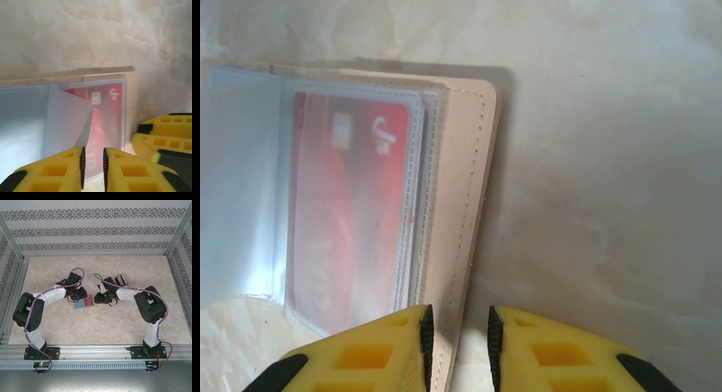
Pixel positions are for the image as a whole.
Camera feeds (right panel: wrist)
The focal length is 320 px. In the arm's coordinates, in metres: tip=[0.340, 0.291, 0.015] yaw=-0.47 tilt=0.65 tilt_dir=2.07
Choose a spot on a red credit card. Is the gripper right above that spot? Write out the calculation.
Red credit card: at (351, 212)
Spot straight below the gripper: (468, 316)
Error right in the picture ≈ -0.041 m
Error up in the picture ≈ 0.030 m
Picture right, in the arm's axes = (cos(yaw), sin(yaw)) = (cos(-0.47), sin(-0.47)) = (0.892, -0.453)
Picture up, in the arm's axes = (-sin(yaw), cos(yaw)) = (0.453, 0.892)
Move = error right × picture right + error up × picture up = -0.041 × (0.892, -0.453) + 0.030 × (0.453, 0.892) = (-0.023, 0.045) m
Target = tip + move = (0.340, 0.291) + (-0.023, 0.045) = (0.317, 0.336) m
Distance to move = √((-0.023)² + 0.045²) = 0.051 m
Lined up (within 0.02 m)? 0.051 ≥ 0.02, so no
